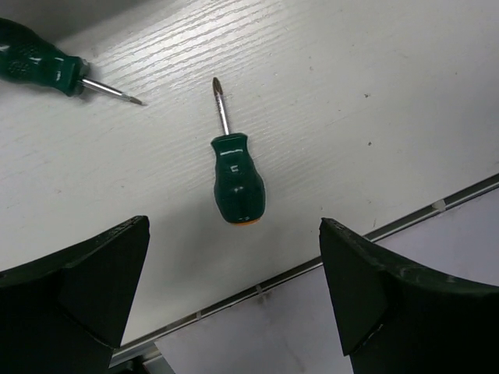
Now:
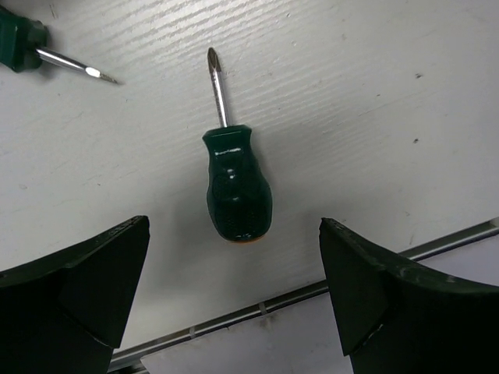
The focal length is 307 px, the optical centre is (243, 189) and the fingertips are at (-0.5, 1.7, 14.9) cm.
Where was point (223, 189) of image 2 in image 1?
[228, 181]
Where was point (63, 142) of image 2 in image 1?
[95, 152]
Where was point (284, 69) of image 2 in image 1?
[269, 92]
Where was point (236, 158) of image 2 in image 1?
[237, 157]
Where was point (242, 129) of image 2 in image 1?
[240, 136]
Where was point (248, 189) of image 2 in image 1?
[246, 181]
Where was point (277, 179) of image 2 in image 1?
[267, 176]
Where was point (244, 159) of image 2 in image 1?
[243, 158]
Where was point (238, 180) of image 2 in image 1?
[239, 174]
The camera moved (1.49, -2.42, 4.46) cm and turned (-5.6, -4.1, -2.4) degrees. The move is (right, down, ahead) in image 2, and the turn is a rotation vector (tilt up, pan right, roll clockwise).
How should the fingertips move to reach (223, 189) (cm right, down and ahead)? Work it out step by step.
In image 1: (228, 181)
Lens distortion: small
Corrected for the turn = (228, 181) rotated by (5.6, 4.1, 2.4) degrees = (251, 151)
Disparity in y = 151 - 189 = -38 px
Pixels from centre = 151 - 189 = -38 px
Depth = (focal length * move down - pixels from centre * move ahead) / disparity = (307 * (-2.42) - (-38) * 4.46) / (-38) = (-742.94 - (-169.48)) / (-38) = -573.46 / (-38) = 15.1 cm
Right of the camera = (x - centre x) * depth / focal length = (223 - 243) * 15.1 / 307 = -1.0 cm
Down from the camera = (y - centre y) * depth / focal length = (189 - 189) * 15.1 / 307 = 0.0 cm
From the fingertips = (right, down, depth) - fingertips = (-1.0, 0.0, 15.1) - (-0.5, 1.7, 14.9) = (-0.5, -1.7, 0.2) cm
If I closed now, would that point be between the fingertips? maybe
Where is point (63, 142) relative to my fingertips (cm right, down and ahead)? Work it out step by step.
In image 1: (95, 152)
Lens distortion: small
Corrected for the turn = (95, 152) rotated by (5.6, 4.1, 2.4) degrees = (121, 117)
Disparity in x = 121 - 63 = 58 px
Pixels from centre = 121 - 243 = -122 px
Depth = (focal length * move right - pixels from centre * move ahead) / disparity = (307 * 1.49 - (-122) * 4.46) / 58 = (457.43 - (-544.12)) / 58 = 1001.55 / 58 = 17.3 cm
Right of the camera = (x - centre x) * depth / focal length = (63 - 243) * 17.3 / 307 = -10.1 cm
Down from the camera = (y - centre y) * depth / focal length = (142 - 189) * 17.3 / 307 = -2.6 cm
From the fingertips = (right, down, depth) - fingertips = (-10.1, -2.6, 17.3) - (-0.5, 1.7, 14.9) = (-9.6, -4.3, 2.4) cm
If I closed now, would that point be between the fingertips? no
